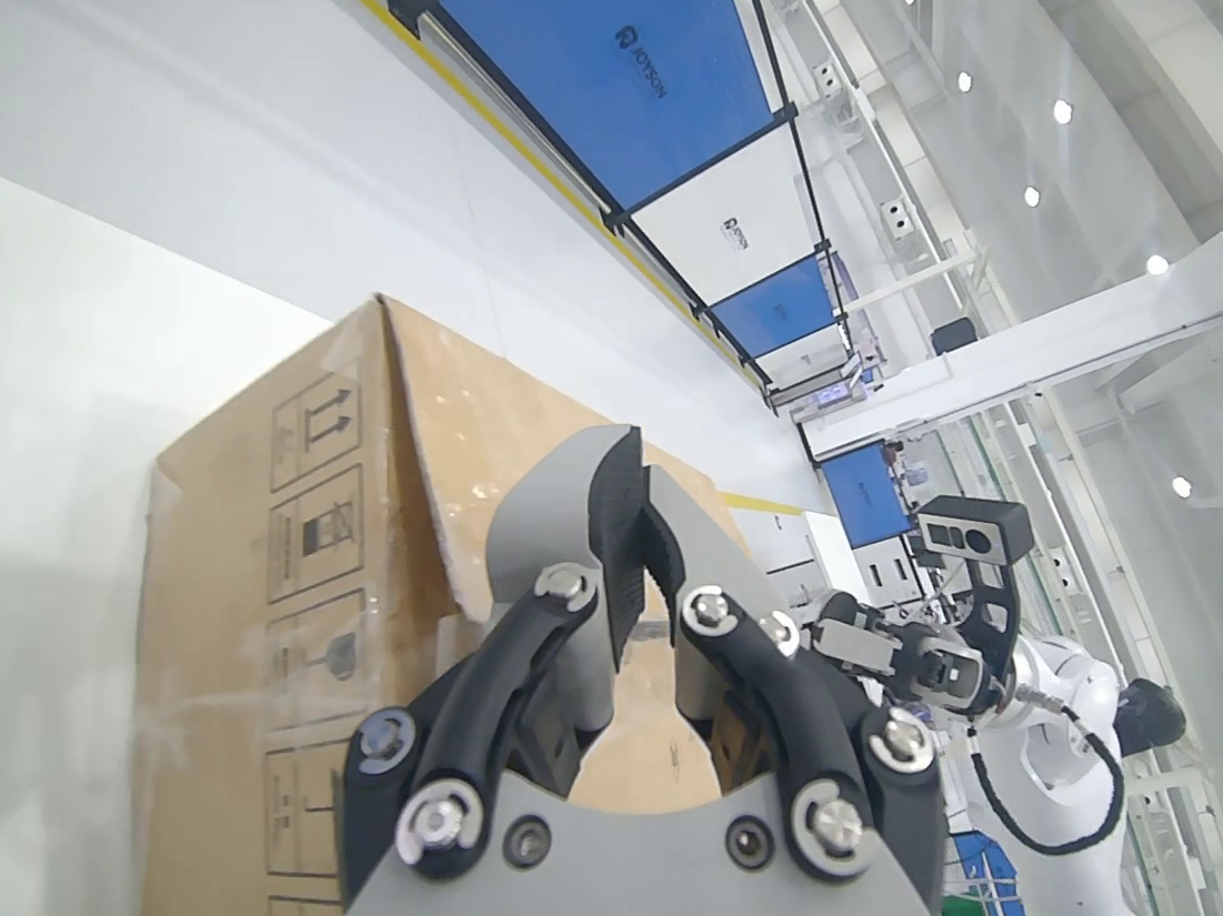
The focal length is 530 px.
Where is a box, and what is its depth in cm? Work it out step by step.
Location: (249, 592)
Opposite edges: (142, 901), (440, 326)
Apparent size = sqrt((440 - 142)^2 + (901 - 326)^2) = 648 px
Real size: about 22.9 cm
Depth = focal length * real size / apparent size = 530 * 22.9 / 648 = 18.7 cm
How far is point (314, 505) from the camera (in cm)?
16.4
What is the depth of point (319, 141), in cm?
123.7
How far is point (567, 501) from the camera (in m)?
0.100
